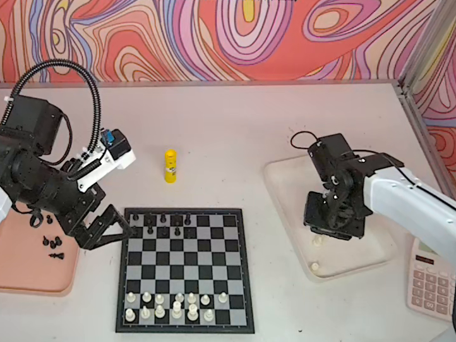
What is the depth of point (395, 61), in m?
1.249
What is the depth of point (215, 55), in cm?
122.7
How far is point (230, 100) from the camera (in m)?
1.259
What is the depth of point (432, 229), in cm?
54.1
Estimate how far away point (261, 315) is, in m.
0.857
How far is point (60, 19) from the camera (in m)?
1.124
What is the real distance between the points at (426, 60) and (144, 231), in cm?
86.1
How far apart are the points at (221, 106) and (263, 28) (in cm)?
23.0
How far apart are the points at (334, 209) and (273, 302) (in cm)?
23.8
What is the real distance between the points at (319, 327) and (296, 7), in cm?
71.6
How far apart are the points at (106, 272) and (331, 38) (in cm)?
79.0
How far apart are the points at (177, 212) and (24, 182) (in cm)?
49.0
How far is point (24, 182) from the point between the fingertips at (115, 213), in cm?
22.1
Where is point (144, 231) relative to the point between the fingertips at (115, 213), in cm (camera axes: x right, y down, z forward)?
3.2, 7.7, 22.9
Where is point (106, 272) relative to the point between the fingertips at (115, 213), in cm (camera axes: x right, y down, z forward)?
-4.1, 15.2, 20.3
